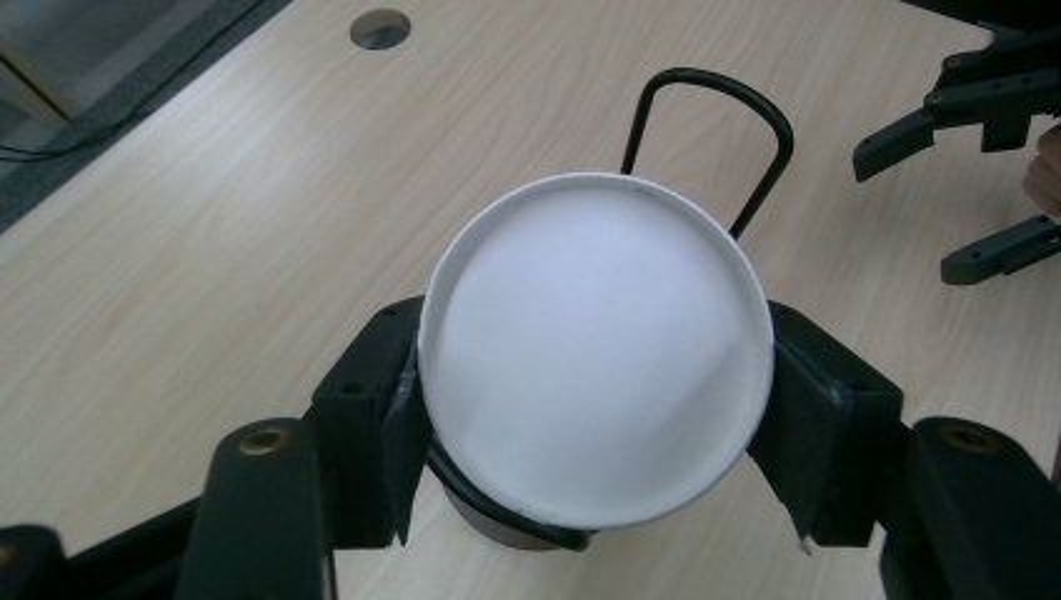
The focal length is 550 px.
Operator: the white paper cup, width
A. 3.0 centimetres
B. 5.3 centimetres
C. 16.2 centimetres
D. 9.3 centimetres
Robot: B. 5.3 centimetres
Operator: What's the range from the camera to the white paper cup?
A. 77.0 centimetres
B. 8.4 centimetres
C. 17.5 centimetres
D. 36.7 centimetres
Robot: B. 8.4 centimetres
